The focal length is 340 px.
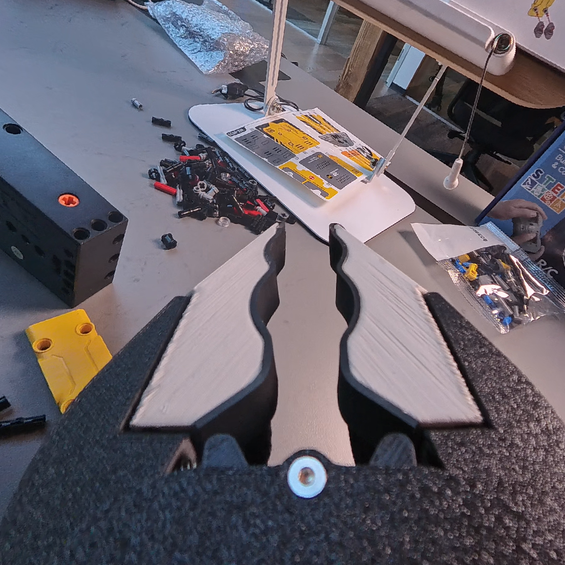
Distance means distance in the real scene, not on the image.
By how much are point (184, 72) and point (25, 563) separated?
0.46 m

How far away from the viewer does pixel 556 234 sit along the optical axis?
0.32 meters

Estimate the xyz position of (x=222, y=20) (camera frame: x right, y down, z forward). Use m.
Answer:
(-0.076, -0.346, 0.425)

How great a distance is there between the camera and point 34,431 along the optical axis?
5.72 inches

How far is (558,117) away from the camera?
1639 millimetres

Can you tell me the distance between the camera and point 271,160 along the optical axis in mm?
314

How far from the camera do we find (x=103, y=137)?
273mm

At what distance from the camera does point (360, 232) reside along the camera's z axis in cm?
29.3

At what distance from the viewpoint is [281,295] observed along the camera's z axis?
22.6 cm

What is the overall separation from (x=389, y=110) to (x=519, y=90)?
3100 millimetres

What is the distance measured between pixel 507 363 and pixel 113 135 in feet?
1.01

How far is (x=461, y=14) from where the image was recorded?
18.1cm

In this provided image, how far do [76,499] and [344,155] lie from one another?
370mm

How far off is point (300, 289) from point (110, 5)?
1.642 ft

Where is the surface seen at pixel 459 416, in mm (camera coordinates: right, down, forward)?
(34, 25, 64)

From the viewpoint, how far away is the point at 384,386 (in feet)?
0.23

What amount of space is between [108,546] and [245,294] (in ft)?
0.19

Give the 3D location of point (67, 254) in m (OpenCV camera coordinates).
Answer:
(-0.089, -0.013, 0.148)
